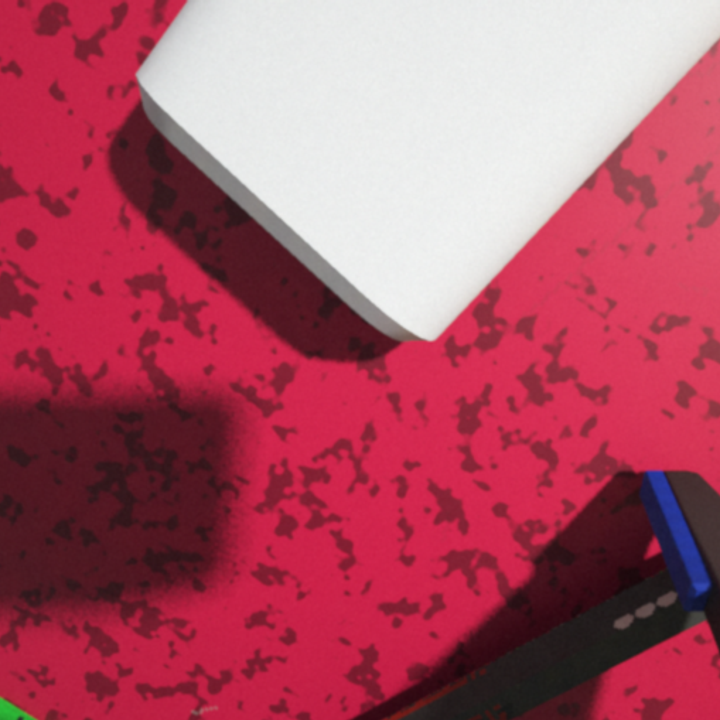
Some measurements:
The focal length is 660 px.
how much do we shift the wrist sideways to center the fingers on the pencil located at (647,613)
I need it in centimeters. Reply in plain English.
I need to move sideways to line up with the pencil located at (647,613), and the move is 4.6 cm right.
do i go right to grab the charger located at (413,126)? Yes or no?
Yes
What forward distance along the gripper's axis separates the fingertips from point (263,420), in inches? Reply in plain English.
The axial distance from the jaws to point (263,420) is 0.3 in.
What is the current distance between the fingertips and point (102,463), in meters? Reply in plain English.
Point (102,463) lies roughly 0.027 m from the fingertips.
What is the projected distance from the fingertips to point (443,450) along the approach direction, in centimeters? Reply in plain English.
The fingertips would draw level with point (443,450) after a forward move of 0.5 cm.
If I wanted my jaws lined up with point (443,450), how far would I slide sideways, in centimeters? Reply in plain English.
The left/right gap between the gripper fingers and point (443,450) measures 2.1 cm right.
